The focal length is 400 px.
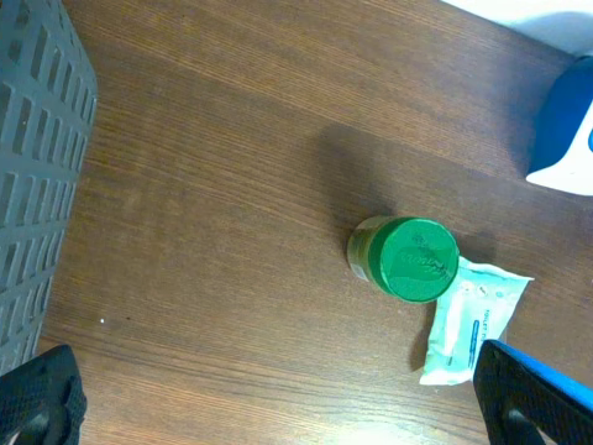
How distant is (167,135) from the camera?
35.7 cm

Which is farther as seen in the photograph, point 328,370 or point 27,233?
point 328,370

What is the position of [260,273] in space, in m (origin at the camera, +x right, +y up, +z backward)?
(-0.034, -0.048, -0.375)

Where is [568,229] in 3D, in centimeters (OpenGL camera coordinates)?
(29.1, -0.7, -43.7)

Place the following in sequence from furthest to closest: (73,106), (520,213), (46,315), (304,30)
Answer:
1. (520,213)
2. (304,30)
3. (46,315)
4. (73,106)

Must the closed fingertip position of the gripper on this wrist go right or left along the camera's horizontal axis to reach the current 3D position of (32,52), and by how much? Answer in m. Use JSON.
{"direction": "left", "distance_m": 0.122}

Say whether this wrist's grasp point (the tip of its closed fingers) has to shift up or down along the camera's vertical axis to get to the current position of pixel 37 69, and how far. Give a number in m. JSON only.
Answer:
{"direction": "up", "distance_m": 0.111}

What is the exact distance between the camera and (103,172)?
1.139 feet

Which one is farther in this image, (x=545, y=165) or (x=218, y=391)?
(x=545, y=165)

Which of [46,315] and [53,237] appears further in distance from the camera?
[46,315]

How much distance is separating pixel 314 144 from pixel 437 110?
132mm

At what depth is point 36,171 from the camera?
8.98 inches

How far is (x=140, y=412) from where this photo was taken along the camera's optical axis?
14.04 inches

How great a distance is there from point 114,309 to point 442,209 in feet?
1.076

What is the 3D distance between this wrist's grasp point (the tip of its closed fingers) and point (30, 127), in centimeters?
19.1

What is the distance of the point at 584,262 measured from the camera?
1.447ft

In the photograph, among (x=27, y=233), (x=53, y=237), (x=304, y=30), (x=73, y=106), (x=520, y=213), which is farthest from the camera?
(x=520, y=213)

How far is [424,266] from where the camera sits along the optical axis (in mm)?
315

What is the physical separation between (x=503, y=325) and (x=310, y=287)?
192 mm

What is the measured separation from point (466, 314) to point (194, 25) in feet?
1.223

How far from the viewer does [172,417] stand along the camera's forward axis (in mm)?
362

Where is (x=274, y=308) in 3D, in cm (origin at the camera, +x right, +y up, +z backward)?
(-2.1, -8.1, -37.8)

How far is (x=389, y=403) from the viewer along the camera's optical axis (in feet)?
1.319

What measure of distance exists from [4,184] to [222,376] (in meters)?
0.254

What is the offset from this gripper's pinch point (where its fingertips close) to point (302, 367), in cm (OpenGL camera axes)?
(1.0, -10.5, -28.9)

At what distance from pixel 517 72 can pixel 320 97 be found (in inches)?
8.35

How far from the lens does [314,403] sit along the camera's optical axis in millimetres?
387
